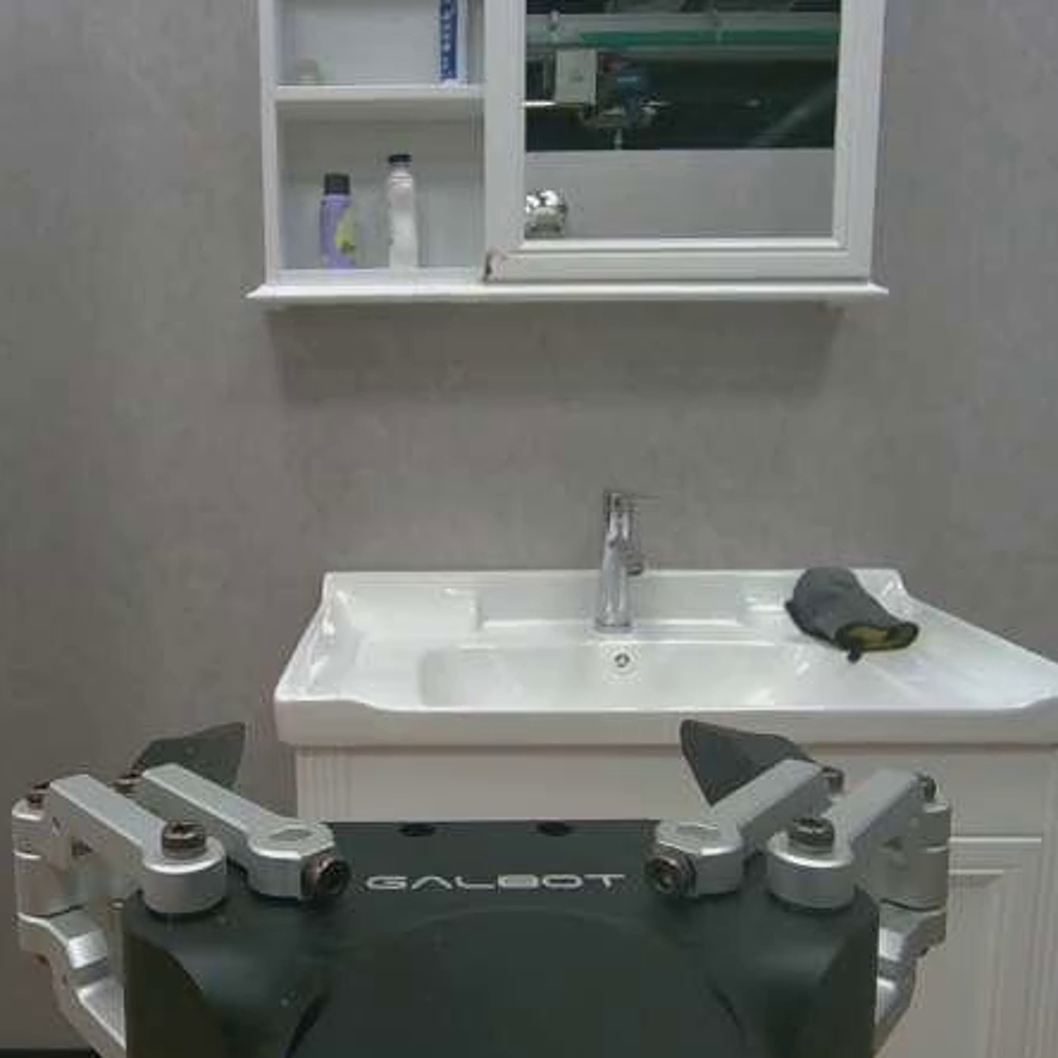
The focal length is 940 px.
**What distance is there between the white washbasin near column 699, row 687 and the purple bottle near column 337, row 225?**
28.0 inches

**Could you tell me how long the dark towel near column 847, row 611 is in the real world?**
5.5 inches

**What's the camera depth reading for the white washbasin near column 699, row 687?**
44.5 inches

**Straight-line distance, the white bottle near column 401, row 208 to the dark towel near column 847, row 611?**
28.9 inches

